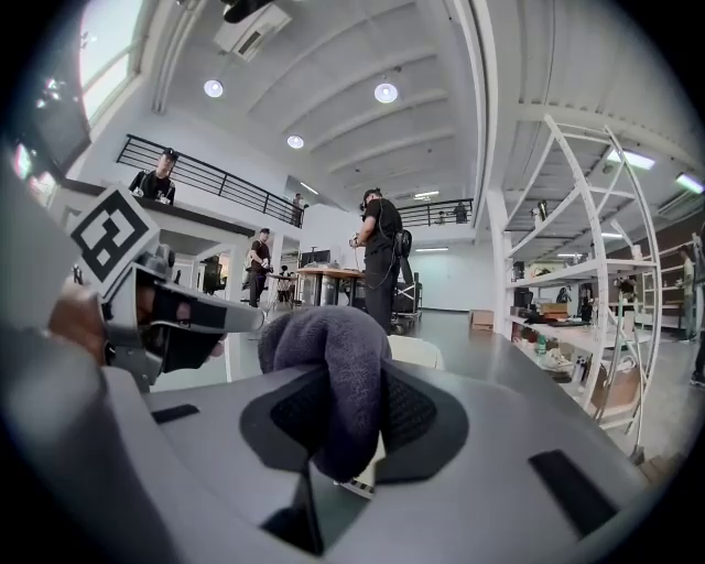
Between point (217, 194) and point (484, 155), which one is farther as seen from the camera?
point (217, 194)

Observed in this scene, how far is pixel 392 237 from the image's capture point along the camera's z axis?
4.873ft

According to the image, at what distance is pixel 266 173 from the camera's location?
4.906 meters

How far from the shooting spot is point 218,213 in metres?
3.707

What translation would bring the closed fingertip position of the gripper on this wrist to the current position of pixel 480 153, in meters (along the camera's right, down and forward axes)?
(1.901, -1.893, 1.673)

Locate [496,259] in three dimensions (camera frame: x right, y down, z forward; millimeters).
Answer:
(2200, -264, 2109)

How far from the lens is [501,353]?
122.7 cm

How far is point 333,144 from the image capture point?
204.87 inches

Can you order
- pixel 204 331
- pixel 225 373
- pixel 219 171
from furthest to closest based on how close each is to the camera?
1. pixel 219 171
2. pixel 225 373
3. pixel 204 331

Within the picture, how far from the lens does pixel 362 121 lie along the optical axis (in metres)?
4.151

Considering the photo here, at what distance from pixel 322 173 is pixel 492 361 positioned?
26.616ft

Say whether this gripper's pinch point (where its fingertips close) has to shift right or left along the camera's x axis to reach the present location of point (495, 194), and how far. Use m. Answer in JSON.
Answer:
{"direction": "right", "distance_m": 2.370}

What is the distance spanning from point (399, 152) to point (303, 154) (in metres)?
3.797

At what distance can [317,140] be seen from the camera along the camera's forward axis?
197.03 inches

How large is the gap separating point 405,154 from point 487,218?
4.024m

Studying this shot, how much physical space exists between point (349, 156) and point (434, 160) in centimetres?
328.3

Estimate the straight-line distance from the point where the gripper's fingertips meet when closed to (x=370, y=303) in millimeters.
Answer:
1388

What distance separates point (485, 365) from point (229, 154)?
23.870 ft

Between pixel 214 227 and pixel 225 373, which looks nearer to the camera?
pixel 214 227

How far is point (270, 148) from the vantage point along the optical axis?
188.04 inches

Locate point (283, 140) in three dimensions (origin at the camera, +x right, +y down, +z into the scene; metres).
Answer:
(-2.659, -5.132, 4.946)

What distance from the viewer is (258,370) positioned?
860 millimetres

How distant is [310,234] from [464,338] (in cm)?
527.0

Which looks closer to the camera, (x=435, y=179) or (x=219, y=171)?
(x=219, y=171)

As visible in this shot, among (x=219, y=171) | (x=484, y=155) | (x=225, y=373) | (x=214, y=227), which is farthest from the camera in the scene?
(x=219, y=171)

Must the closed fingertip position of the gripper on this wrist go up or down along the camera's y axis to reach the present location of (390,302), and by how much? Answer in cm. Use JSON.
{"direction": "down", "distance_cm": 18.4}

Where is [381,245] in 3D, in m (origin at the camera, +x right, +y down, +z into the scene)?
(0.248, -0.284, 1.475)
